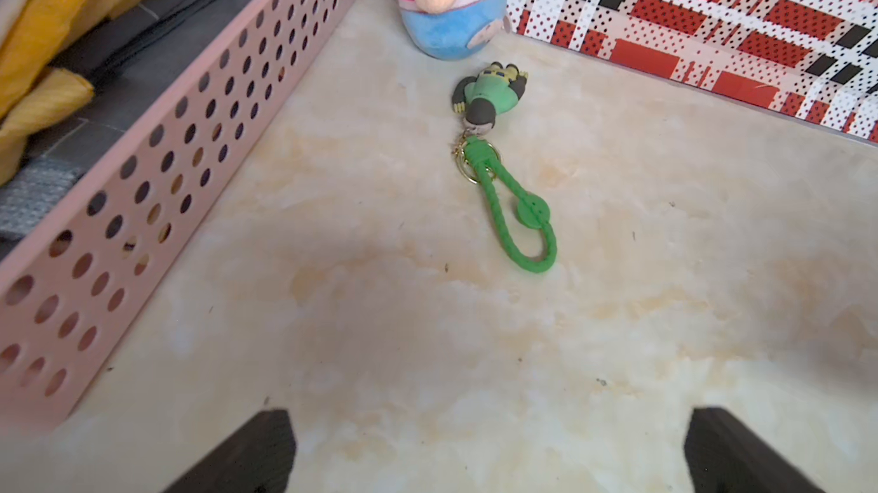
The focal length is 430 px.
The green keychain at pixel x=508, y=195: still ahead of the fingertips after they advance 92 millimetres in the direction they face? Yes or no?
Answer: yes
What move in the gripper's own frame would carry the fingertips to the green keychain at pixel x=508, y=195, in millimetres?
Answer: right by 13 millimetres, down by 40 millimetres, forward by 182 millimetres
